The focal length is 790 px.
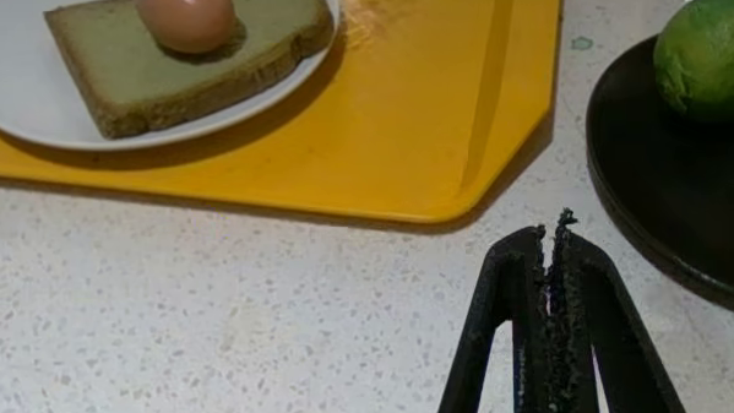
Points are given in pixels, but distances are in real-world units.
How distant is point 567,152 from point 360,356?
15.3 centimetres

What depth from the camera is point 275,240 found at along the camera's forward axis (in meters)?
0.365

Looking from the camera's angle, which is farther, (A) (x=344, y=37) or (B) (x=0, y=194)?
(A) (x=344, y=37)

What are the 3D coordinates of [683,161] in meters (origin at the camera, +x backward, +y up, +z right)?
(-0.367, 0.022, 0.152)

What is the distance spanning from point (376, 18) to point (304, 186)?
0.428ft

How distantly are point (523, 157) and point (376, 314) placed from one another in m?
0.117

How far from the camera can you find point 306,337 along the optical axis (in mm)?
329

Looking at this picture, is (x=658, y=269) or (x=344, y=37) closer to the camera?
(x=658, y=269)

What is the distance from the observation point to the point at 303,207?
36.4 cm

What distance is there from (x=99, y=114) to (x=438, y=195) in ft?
0.527

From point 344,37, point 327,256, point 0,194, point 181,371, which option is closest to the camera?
point 181,371

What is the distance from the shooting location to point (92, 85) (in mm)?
403

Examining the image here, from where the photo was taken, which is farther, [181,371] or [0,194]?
[0,194]

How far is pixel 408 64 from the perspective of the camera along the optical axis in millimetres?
435

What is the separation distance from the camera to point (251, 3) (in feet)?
1.439

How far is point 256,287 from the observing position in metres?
0.349

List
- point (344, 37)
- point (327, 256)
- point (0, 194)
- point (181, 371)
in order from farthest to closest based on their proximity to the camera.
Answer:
1. point (344, 37)
2. point (0, 194)
3. point (327, 256)
4. point (181, 371)

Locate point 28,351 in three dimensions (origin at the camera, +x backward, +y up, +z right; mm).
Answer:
(-337, -60, -137)

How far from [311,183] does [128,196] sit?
87mm

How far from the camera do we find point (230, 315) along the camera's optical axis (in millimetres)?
340

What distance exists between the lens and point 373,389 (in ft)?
1.018

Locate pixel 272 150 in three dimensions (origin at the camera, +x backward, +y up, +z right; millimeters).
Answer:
(-401, 26, -44)

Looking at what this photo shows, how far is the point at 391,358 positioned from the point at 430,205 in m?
0.082
